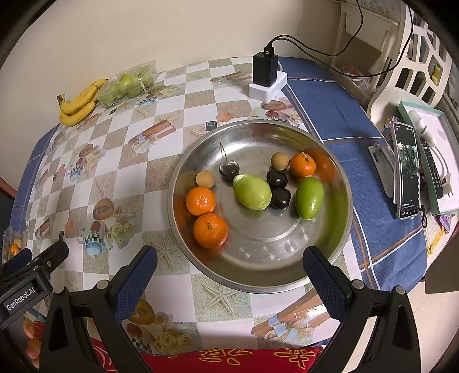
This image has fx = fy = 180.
1. Of the two objects the green mango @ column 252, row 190 and the steel bowl @ column 260, row 257, which is shorter lengthwise in real life?
The green mango
2. Considering only the image's vertical axis, to reach the green mango, which way does the steel bowl @ column 260, row 257 need to move?
Up
